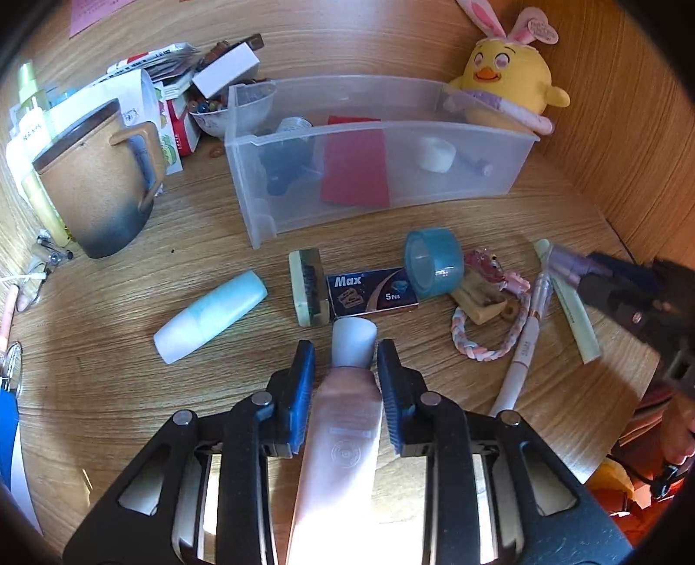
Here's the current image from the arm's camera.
Input: Should someone behind the camera, looking the same way, grab the yellow chick plush with their right or left hand to avoid reaching across their body?
Output: right
Input: Under the convention that brightness falls off with distance from the lens in a depth image, which object shows up more brightly, the red card at x=354, y=172 or the yellow chick plush?
Output: the red card
Input: With image x growing to the right, if the target is the pale blue bottle at x=213, y=315 and the gripper is at the red card at x=354, y=172, is the error (target x minus gripper x) positive or negative?
Output: negative
Input: Suppose I mirror this picture across its vertical axis. Would the yellow chick plush then appear on the right or left?
Output: left
Input: Sweeping your gaze down the frame from its upper edge, which would you notice first, the yellow chick plush or the pale blue bottle at x=213, y=315?
Output: the yellow chick plush
Input: If this photo were mirrored top-to-bottom, would the blue tape roll appear on the left or right of the pale blue bottle at x=213, y=315?
Output: right
